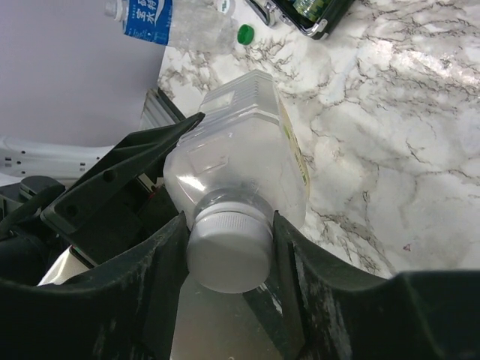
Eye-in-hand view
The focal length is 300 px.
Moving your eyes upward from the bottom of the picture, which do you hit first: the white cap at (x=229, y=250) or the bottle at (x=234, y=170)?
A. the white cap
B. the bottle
A
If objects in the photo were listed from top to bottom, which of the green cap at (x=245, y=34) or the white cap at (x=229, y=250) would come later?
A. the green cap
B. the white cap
B
